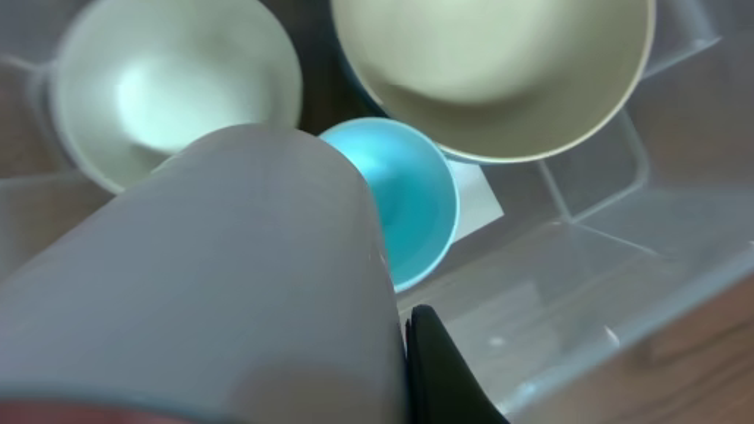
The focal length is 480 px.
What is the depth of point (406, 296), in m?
0.315
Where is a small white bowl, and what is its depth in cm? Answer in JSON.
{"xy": [174, 72], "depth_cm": 27.7}
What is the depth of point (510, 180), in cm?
33.0
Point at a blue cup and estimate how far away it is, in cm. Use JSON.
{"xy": [407, 196], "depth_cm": 22.5}
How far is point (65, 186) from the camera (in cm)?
29.5
